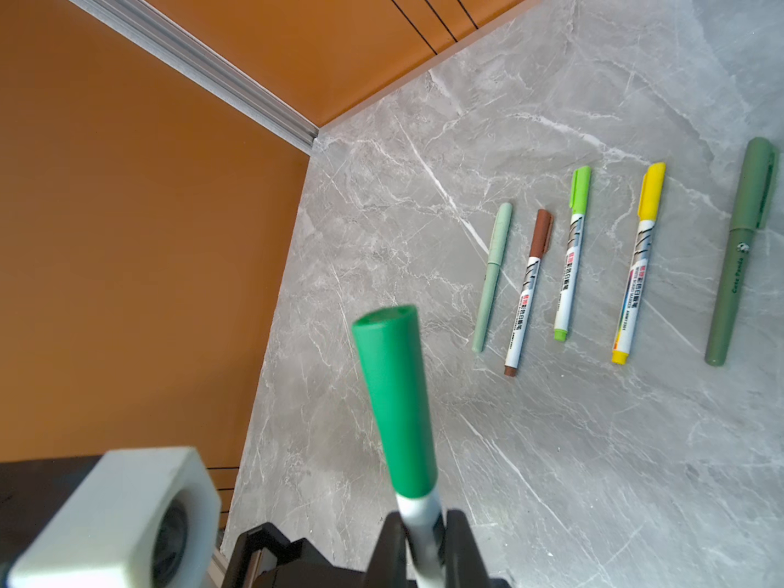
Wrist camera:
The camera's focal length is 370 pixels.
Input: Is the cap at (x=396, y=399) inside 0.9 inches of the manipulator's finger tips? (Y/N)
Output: N
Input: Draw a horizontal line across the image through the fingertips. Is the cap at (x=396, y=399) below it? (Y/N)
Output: N
